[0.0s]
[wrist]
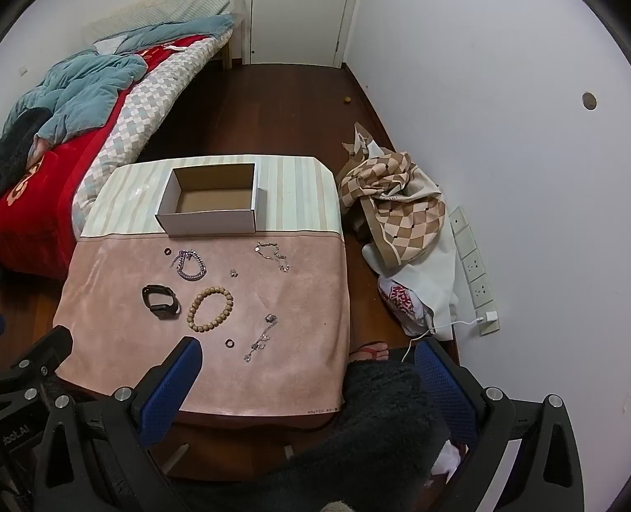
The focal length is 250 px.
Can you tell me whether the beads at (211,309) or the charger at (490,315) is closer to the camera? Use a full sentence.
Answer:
The nearer to the camera, of the beads at (211,309) and the charger at (490,315), is the beads.
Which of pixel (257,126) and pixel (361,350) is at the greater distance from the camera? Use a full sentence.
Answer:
Of the two, pixel (257,126) and pixel (361,350), the farther is pixel (257,126).
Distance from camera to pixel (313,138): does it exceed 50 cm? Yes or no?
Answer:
Yes.
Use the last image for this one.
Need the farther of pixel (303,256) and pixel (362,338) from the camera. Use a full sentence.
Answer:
Between pixel (303,256) and pixel (362,338), the object deeper in the scene is pixel (362,338).
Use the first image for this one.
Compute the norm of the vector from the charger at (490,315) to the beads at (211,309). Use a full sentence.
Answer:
The beads at (211,309) lies at a distance from the charger at (490,315) of about 71.0 cm.
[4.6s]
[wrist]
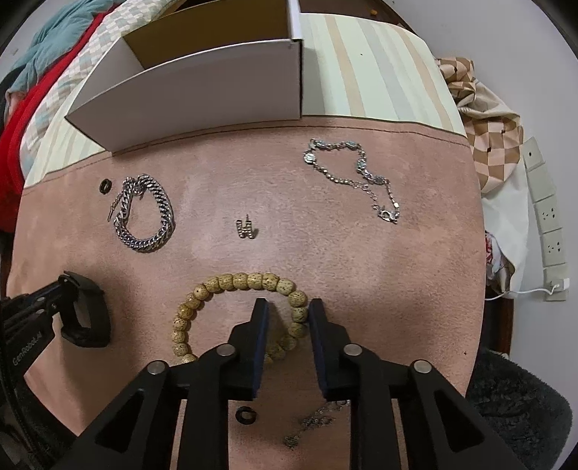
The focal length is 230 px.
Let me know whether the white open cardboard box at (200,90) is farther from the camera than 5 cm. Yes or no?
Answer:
Yes.
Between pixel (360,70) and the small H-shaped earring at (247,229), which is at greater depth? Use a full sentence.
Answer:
In terms of distance to the camera, between pixel (360,70) and the small H-shaped earring at (247,229) the larger belongs to pixel (360,70).
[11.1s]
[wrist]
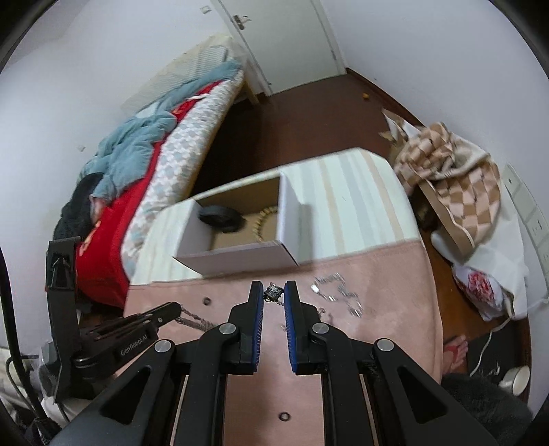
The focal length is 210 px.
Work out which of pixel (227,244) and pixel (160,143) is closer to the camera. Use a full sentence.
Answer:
In the depth comparison of pixel (227,244) and pixel (160,143), the closer one is pixel (227,244).
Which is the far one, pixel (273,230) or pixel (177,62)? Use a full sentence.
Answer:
Between pixel (273,230) and pixel (177,62), the object deeper in the scene is pixel (177,62).
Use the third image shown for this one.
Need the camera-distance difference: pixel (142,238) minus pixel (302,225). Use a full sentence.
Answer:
Along the optical axis, pixel (142,238) is offset behind pixel (302,225) by 18.1 cm.
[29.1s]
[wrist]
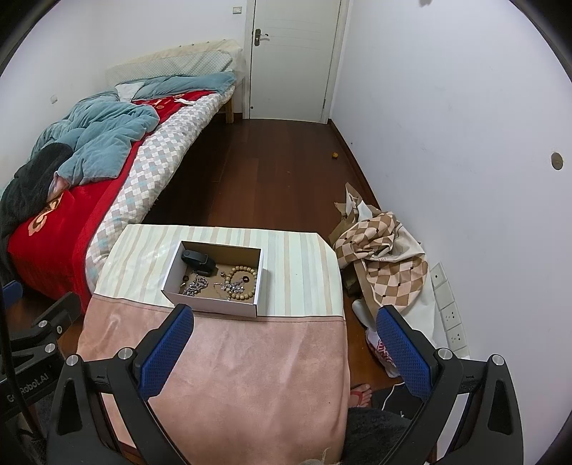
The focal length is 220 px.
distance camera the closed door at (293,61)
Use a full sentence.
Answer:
The closed door at (293,61) sits 160.9 cm from the camera.
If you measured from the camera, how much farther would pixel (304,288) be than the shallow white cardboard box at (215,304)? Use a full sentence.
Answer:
The distance from the camera to pixel (304,288) exceeds that to the shallow white cardboard box at (215,304) by 9.1 cm.
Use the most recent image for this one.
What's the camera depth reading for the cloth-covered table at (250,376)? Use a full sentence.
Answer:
The cloth-covered table at (250,376) sits 34.0 cm from the camera.
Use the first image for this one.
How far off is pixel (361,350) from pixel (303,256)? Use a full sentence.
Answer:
Between pixel (303,256) and pixel (361,350), the distance is 47.7 cm.
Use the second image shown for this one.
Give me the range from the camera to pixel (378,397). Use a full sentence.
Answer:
The depth of pixel (378,397) is 5.2 cm.
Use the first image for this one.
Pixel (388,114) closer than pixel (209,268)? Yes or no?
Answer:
No.
